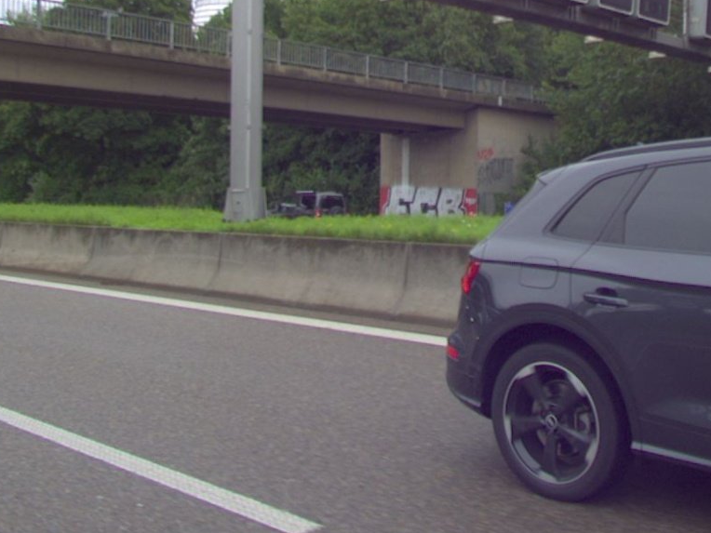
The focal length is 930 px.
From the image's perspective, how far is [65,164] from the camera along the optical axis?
80.3 metres

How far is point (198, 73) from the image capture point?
115 feet

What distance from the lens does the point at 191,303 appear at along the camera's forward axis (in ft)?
39.9

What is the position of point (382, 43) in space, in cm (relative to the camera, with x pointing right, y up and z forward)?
(156, 1251, 5287)

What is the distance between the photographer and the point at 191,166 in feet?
220

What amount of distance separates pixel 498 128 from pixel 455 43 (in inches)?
402

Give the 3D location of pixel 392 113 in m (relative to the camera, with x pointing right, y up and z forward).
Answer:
(1.75, 6.88, 42.47)

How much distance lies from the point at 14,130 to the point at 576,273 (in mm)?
76320

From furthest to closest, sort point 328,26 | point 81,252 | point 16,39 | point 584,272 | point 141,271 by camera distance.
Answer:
point 328,26 → point 16,39 → point 81,252 → point 141,271 → point 584,272

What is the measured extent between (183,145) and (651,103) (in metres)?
46.0

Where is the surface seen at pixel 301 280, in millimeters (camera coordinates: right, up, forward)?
(-617, -151, 11215)

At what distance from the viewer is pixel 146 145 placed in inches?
2950

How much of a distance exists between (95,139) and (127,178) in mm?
5780

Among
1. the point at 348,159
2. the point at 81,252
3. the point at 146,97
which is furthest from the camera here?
the point at 146,97

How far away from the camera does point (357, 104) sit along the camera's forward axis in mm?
40899

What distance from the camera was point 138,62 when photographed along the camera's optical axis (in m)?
33.1

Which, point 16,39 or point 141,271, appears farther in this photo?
point 16,39

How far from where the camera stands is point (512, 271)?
4400mm

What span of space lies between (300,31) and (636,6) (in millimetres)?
46453

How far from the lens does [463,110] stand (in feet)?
148

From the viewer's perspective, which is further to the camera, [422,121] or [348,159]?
[422,121]

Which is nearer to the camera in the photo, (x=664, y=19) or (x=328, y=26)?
(x=664, y=19)

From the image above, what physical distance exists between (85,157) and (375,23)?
114 ft
